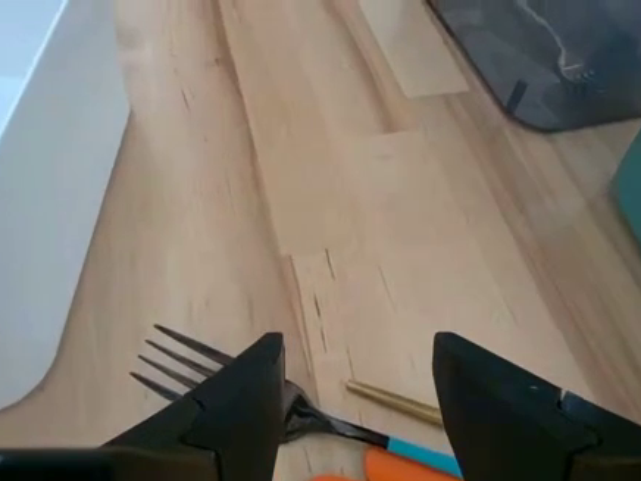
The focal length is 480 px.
### how far in front of the tool tip is the teal-handled fork located at (302, 418), along the approach
2.0 inches

### Tell me the horizontal and vertical moves to align the end effector with the teal-handled fork located at (302, 418).
Left 0.7 inches; down 2.3 inches

